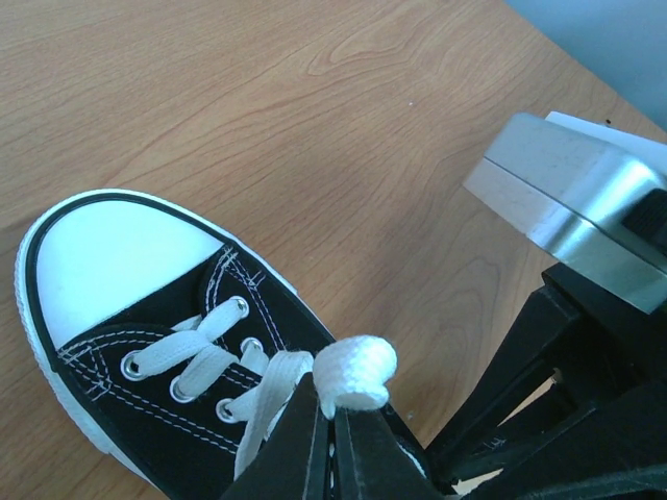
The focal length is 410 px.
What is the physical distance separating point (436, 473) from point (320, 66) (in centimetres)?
26.9

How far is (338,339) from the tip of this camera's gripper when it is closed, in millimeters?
106

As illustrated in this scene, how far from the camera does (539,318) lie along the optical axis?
135 mm

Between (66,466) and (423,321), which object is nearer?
(66,466)

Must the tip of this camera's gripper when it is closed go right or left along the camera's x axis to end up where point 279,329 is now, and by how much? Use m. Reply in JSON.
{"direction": "left", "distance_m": 0.021}

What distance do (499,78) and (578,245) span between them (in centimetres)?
35.7

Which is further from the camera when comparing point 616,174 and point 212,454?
point 212,454

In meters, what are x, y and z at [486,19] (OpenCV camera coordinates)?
(0.167, -0.249, 0.431)

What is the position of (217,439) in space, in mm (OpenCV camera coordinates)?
(-37, 61, 133)

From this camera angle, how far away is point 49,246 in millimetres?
139

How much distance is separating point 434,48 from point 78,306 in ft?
1.168

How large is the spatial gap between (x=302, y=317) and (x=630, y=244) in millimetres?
121

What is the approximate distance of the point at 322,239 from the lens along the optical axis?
22.7 cm

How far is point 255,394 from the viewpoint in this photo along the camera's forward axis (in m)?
0.123

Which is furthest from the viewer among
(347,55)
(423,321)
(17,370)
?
(347,55)

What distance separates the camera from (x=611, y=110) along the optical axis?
16.87 inches

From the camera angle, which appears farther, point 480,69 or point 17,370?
point 480,69

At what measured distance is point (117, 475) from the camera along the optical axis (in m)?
0.147

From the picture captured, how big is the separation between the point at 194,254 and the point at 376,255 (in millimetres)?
110

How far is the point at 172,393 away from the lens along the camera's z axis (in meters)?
0.131

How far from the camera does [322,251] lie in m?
0.223

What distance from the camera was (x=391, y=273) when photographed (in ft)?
0.760

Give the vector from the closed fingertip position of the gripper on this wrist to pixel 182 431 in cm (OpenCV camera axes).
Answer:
(-4.8, 2.4, 3.6)

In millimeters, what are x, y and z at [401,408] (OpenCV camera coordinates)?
(35, 76, 196)

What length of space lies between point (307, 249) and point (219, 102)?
4.32 inches

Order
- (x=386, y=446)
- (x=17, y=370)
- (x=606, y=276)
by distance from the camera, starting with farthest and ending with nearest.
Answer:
(x=17, y=370)
(x=606, y=276)
(x=386, y=446)

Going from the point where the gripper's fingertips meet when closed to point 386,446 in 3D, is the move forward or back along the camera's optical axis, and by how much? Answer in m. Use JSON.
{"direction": "back", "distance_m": 0.034}
